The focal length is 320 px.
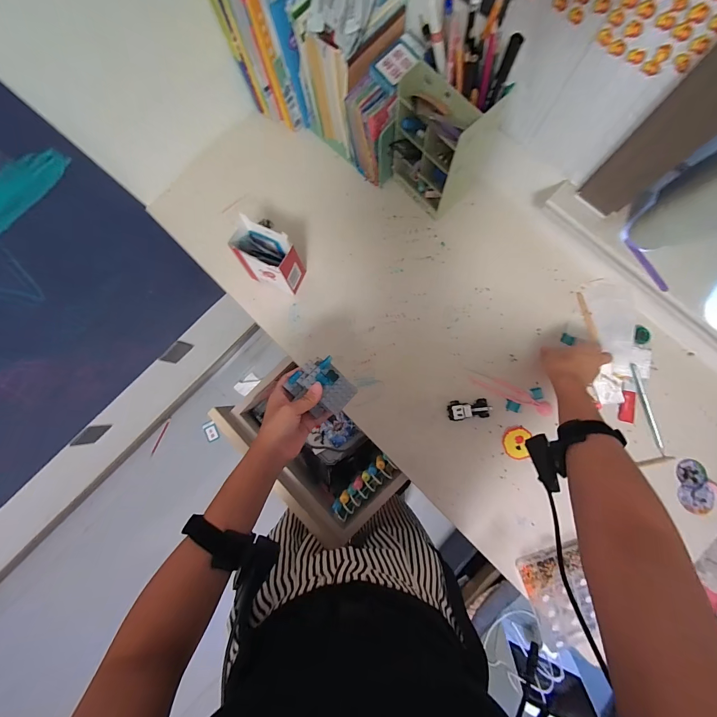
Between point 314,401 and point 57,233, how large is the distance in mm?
598

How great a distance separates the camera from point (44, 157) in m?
0.484

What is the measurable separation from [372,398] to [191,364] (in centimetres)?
89.0

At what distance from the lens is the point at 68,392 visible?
0.864 meters

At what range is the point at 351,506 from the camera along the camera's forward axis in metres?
0.622

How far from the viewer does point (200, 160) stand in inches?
25.52

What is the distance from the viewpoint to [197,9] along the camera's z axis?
51.4 centimetres

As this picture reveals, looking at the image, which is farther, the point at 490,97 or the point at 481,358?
the point at 481,358

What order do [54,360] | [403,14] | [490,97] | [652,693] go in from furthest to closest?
1. [54,360]
2. [403,14]
3. [490,97]
4. [652,693]

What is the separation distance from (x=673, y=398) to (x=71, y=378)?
4.362 feet

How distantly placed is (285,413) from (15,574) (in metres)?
1.773

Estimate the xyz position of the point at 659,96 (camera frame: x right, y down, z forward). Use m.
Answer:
(0.319, -0.278, 0.342)

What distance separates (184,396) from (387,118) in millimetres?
1238

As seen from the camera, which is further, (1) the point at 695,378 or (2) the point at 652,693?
(1) the point at 695,378

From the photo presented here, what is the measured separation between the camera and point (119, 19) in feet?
1.544

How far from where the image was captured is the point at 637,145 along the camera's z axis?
0.381 meters

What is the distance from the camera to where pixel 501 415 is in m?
0.559

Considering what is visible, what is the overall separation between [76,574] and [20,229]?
165.0cm

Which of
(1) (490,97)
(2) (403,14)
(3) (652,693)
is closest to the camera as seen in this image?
(3) (652,693)

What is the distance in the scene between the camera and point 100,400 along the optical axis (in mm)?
982

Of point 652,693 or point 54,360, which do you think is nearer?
point 652,693

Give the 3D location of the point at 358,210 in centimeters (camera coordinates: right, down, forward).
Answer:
(0.0, -28.8, 62.7)

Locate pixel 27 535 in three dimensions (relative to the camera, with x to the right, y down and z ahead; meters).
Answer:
(-1.252, 0.667, 1.219)
